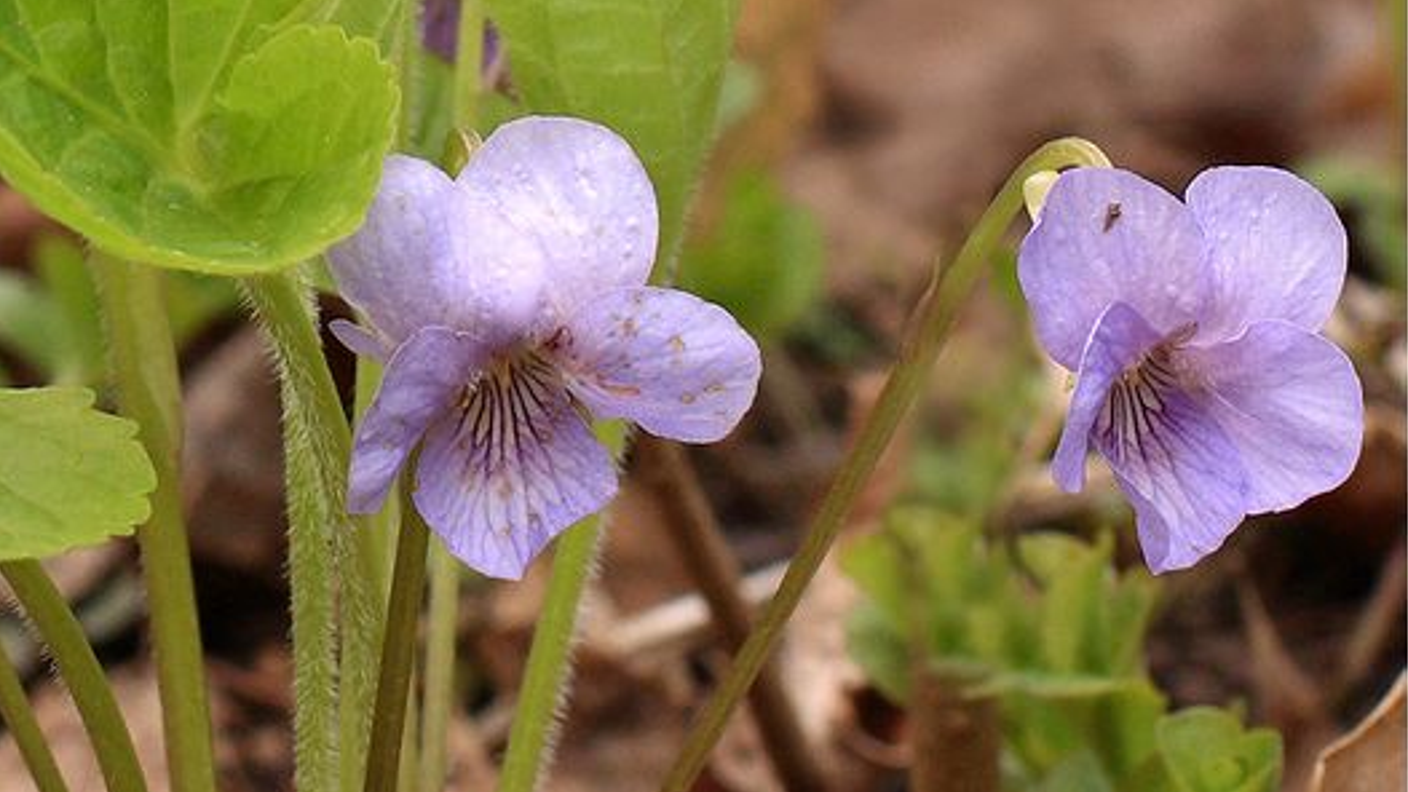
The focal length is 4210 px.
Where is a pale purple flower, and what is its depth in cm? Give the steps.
Location: (523, 335)
Edges: (491, 571), (555, 121)
Size in the image = √((555 − 491)² + (571 − 121)²) = 455 px
True size ≈ 2.1 cm
Depth = focal length × true size / size in the image = 4210 × 2.1 / 455 = 19.4 cm
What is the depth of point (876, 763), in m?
0.321
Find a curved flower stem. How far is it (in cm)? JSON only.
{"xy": [769, 630], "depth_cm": 20.9}
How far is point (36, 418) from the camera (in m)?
0.195
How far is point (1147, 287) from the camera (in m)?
0.199
